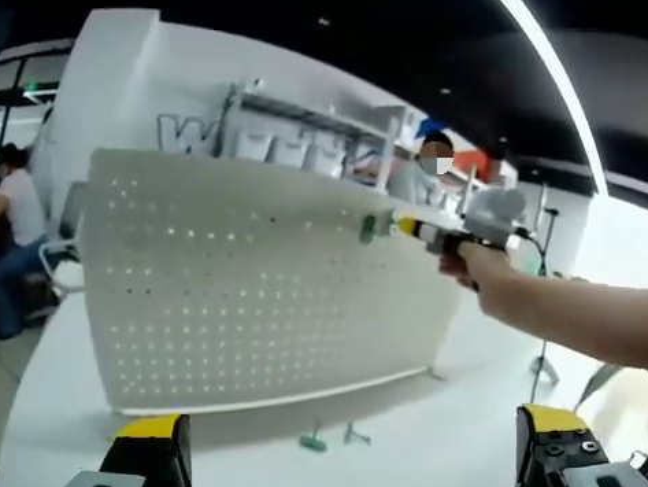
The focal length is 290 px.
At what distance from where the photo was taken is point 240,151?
6.707 ft

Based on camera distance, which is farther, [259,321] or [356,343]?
[356,343]

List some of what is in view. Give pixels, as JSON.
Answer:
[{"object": "seated person", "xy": [25, 206]}]

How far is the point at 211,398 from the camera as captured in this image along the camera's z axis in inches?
15.07

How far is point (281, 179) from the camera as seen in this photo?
36.3 cm

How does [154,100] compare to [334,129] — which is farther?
[334,129]

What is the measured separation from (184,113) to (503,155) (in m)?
4.671

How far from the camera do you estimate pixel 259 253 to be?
1.223ft

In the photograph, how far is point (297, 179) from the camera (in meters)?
0.374

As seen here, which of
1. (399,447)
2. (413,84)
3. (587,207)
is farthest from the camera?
(587,207)

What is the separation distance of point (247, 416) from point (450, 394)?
0.438 m

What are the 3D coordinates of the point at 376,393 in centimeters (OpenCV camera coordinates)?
(10.1, 29.8, 52.3)

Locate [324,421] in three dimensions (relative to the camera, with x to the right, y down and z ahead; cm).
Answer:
(-0.5, 29.3, 41.8)

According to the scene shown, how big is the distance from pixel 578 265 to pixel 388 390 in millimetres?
5163

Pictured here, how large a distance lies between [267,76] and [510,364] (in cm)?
297.6

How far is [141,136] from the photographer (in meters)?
2.144

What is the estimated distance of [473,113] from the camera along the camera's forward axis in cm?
312.7

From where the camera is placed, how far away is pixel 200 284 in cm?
34.3
